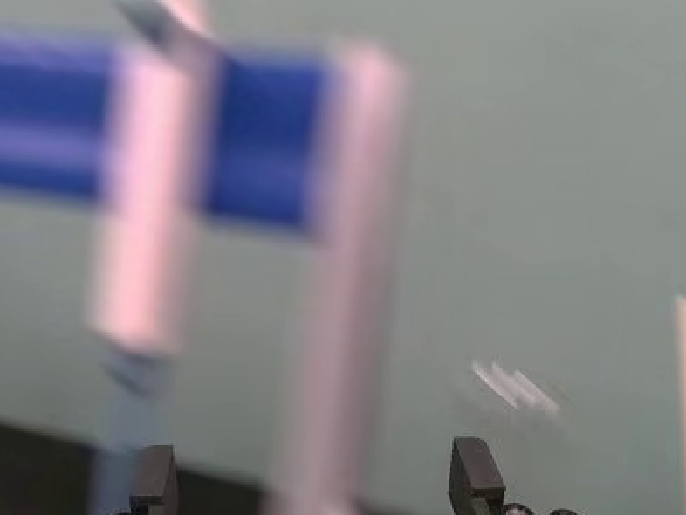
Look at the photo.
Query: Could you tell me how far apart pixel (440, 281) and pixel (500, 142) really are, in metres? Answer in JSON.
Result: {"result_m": 0.139}
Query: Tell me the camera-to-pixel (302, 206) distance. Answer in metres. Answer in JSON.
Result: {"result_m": 0.250}
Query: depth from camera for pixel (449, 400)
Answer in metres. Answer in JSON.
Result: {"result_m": 0.699}
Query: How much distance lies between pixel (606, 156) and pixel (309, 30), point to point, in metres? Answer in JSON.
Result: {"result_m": 0.286}
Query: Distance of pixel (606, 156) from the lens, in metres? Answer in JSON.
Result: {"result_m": 0.617}
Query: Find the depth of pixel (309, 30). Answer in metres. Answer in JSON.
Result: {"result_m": 0.631}
